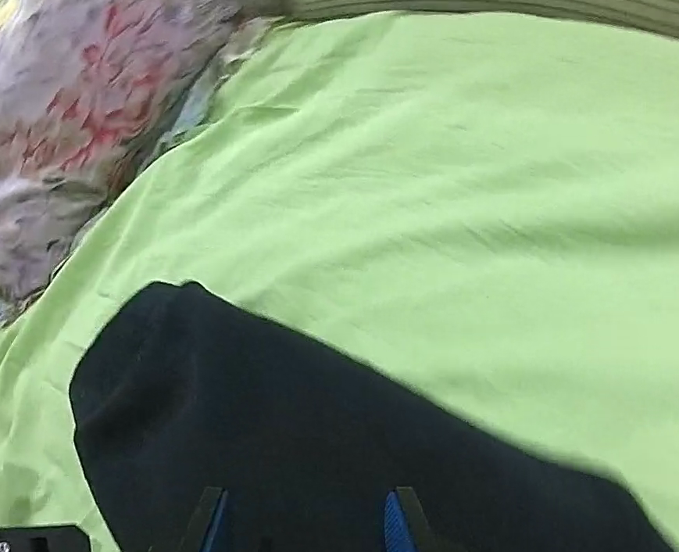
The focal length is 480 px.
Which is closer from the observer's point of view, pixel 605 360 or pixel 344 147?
pixel 605 360

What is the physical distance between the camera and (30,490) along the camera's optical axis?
228 millimetres

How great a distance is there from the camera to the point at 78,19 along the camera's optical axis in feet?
1.171

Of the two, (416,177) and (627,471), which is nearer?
(627,471)

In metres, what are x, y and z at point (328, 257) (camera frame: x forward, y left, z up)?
(0.260, 0.006, 0.010)

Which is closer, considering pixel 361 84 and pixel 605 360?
pixel 605 360

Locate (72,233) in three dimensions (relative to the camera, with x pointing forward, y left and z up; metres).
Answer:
(0.397, 0.245, 0.050)

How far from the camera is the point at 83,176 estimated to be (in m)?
0.391

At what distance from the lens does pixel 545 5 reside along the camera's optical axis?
0.268 metres

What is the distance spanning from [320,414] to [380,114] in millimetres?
195

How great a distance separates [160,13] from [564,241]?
402 millimetres

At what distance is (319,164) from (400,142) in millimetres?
53

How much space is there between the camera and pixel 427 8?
33.0cm

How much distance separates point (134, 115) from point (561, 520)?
1.447 feet

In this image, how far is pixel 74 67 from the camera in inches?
14.36

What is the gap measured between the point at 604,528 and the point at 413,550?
103mm

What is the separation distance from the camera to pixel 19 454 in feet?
0.805

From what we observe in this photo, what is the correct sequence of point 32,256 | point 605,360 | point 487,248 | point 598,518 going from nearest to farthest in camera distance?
1. point 598,518
2. point 605,360
3. point 487,248
4. point 32,256

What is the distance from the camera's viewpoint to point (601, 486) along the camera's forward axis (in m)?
0.149

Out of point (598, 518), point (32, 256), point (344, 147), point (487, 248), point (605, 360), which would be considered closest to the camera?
point (598, 518)

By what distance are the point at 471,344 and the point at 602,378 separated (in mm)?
60

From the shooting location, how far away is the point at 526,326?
0.197m

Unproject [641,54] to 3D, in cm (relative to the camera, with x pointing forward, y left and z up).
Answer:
(22.2, -17.7, 14.1)
